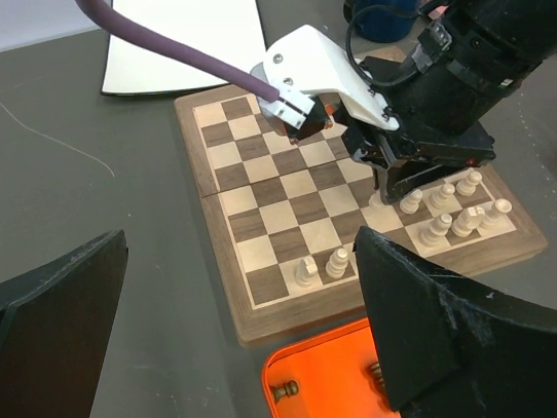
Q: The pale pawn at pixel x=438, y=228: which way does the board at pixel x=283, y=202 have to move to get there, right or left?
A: right
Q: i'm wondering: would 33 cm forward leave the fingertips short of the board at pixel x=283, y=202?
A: No.
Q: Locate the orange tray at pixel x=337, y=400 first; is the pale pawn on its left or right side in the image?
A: right
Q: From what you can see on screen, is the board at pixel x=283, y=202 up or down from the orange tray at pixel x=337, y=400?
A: up
